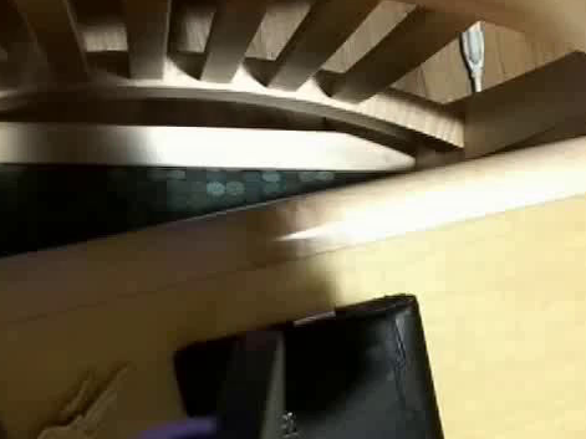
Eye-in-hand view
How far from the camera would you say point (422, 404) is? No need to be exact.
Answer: It's about 17 in away.
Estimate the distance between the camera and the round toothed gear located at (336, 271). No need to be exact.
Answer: I can't see the round toothed gear here.
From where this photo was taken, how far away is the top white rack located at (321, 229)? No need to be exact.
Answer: I don't see the top white rack anywhere in the frame.
